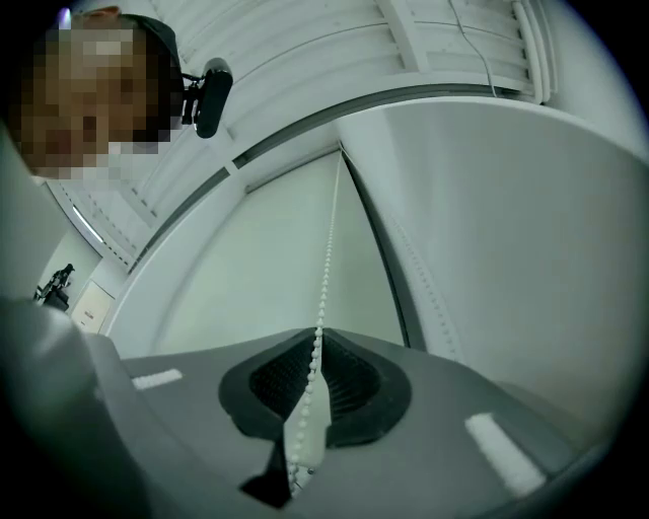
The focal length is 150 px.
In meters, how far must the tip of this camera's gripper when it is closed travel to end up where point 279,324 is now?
0.114

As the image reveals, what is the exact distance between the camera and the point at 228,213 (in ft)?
2.665

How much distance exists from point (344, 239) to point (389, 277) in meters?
0.108

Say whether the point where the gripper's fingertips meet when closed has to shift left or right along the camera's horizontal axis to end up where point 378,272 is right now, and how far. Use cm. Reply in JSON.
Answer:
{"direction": "right", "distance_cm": 7.6}

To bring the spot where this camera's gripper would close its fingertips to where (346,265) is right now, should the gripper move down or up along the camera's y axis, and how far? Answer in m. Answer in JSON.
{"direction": "up", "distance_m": 0.042}

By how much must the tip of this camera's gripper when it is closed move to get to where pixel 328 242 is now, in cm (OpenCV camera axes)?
(1.0, -7.9, 16.4)

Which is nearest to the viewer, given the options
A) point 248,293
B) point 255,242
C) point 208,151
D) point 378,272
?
point 378,272

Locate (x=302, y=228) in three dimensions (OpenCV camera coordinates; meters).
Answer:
(-0.053, -0.066, 0.343)

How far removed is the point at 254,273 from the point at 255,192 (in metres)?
0.825

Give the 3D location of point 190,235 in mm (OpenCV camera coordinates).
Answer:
(-613, -99, 560)

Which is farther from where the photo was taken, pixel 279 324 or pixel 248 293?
pixel 248 293

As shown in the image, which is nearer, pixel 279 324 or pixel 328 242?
pixel 279 324

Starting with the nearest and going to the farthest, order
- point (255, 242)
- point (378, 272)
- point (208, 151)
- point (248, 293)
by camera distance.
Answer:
point (378, 272) < point (248, 293) < point (255, 242) < point (208, 151)

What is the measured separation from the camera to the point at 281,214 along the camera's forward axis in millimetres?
452

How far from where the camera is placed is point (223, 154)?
91.8 centimetres

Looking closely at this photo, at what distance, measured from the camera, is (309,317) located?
188 millimetres

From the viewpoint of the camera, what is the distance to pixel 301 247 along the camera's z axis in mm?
295

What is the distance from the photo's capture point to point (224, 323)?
0.234 metres

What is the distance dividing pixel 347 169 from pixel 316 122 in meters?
0.705

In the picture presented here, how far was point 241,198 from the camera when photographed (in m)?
0.945

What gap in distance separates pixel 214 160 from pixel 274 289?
134.1 cm

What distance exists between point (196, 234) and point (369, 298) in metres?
0.794

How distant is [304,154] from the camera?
87.0cm

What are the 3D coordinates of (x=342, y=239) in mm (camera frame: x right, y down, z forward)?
(28, -31, 268)

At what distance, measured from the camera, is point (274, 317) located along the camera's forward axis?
0.682 feet

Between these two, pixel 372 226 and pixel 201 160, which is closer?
pixel 372 226

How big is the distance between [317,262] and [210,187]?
146.5 cm
